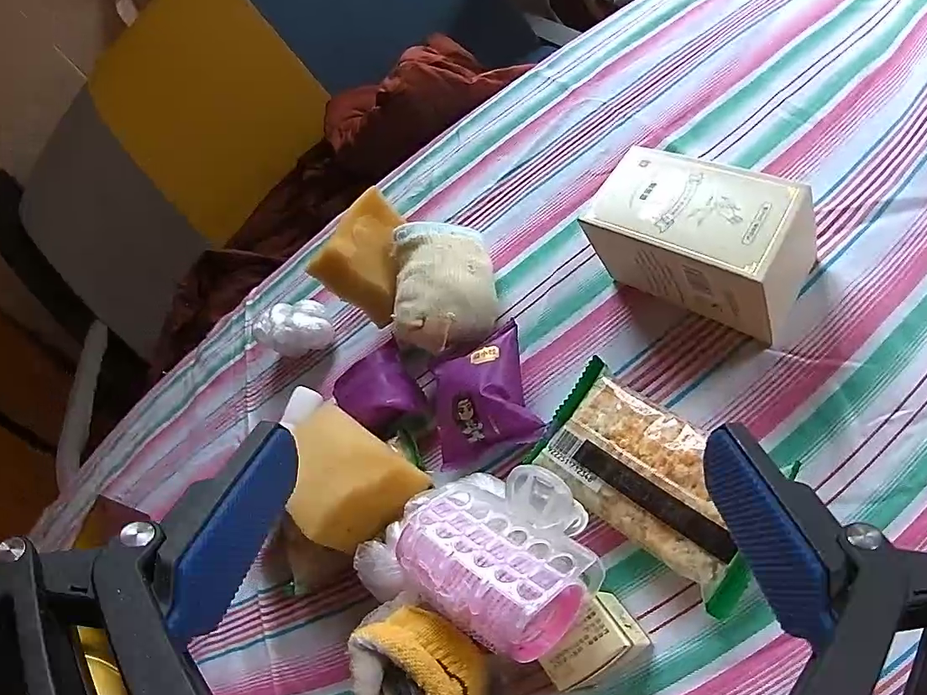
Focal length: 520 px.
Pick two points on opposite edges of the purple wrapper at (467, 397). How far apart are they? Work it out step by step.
Real span ≈ 4.4 cm
Edges: (435, 406), (521, 383)
Span in the image = √((521 − 435)² + (406 − 383)²) = 89 px
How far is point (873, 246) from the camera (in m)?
0.196
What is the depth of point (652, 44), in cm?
37.8
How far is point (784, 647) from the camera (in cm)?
12.5
